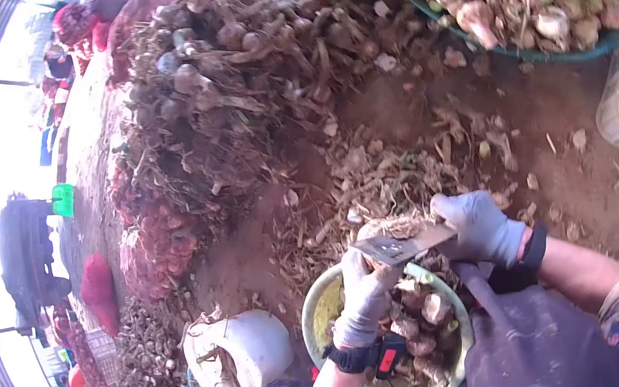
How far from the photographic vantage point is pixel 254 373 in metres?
0.570

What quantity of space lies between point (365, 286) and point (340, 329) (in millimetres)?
76

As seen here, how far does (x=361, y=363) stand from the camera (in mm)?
302

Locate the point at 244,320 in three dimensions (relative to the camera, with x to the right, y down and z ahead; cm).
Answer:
(-19.4, 34.1, 70.4)

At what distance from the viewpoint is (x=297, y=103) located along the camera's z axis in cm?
56.8

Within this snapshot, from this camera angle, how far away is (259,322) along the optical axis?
2.329 feet

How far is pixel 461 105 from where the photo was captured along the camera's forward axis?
490 millimetres

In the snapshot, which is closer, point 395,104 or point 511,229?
point 511,229

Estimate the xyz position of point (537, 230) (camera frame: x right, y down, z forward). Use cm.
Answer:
(27.0, 4.3, 25.3)

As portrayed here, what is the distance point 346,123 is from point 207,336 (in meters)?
0.604

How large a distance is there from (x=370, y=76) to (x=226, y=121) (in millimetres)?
330

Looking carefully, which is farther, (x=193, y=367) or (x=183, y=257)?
(x=183, y=257)

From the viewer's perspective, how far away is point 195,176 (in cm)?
71.1

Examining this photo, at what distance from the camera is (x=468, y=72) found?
48.1cm

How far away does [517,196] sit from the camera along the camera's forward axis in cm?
43.8

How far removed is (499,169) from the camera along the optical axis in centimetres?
45.7

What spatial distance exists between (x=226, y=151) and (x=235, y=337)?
17.23 inches

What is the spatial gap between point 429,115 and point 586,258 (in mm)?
413

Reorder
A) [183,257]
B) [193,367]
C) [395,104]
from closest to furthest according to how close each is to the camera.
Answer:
1. [395,104]
2. [193,367]
3. [183,257]

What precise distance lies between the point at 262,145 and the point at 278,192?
142 millimetres

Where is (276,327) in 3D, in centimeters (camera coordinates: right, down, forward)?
(-10.5, 36.8, 72.4)

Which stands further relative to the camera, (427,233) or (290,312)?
(290,312)

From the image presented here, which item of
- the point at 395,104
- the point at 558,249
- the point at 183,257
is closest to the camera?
the point at 558,249
